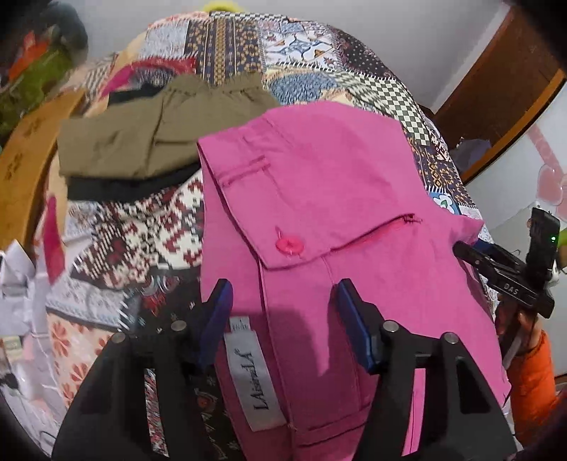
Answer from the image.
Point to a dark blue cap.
Not in the image
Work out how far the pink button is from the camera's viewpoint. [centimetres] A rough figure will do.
13
